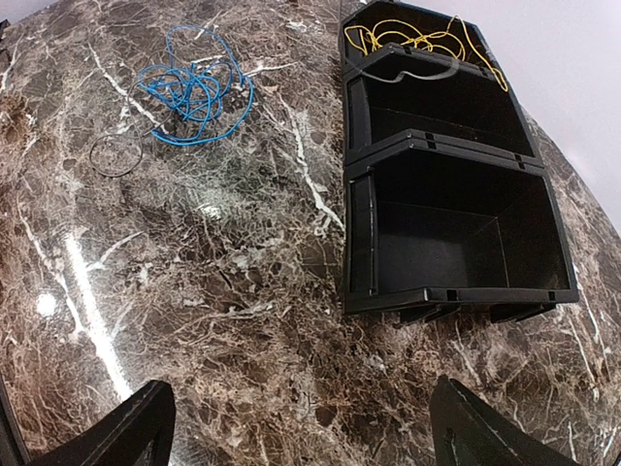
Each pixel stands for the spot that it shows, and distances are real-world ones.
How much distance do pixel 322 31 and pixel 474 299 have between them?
1.310 feet

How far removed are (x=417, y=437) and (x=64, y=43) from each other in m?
0.658

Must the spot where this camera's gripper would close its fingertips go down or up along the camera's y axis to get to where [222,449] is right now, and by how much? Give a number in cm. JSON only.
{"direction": "down", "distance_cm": 10.1}

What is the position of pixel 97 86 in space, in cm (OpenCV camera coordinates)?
(-24.8, -17.8, 32.5)

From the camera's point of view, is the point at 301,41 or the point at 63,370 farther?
the point at 301,41

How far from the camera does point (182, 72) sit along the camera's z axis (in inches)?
13.50

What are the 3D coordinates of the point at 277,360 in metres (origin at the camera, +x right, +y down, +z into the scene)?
(-0.018, 0.092, 0.229)

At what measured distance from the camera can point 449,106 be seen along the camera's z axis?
327mm

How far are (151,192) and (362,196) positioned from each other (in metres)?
0.181

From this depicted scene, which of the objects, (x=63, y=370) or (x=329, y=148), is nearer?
(x=63, y=370)

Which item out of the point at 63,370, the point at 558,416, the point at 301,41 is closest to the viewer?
the point at 63,370

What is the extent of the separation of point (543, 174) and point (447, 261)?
0.391 feet

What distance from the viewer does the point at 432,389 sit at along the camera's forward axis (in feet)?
0.275

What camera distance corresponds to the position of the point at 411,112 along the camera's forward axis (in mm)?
342

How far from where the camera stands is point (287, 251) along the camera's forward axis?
0.266m

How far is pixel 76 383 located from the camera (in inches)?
7.83

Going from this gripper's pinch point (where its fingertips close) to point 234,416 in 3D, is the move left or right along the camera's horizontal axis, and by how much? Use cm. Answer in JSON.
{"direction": "left", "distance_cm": 4.8}

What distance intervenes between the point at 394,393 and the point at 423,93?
0.290 metres

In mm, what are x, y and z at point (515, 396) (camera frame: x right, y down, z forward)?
(191, 145, 230)

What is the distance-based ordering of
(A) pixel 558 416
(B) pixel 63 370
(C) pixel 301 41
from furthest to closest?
1. (C) pixel 301 41
2. (A) pixel 558 416
3. (B) pixel 63 370

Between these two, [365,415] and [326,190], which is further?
[326,190]

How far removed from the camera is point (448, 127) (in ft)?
1.136

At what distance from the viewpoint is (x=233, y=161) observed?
296 millimetres

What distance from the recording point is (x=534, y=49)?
1.179 ft

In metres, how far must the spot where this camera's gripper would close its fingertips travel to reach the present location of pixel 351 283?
0.138

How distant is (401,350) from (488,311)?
0.094m

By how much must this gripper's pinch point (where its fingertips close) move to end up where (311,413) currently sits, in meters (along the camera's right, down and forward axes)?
(0.007, 0.077, 0.122)
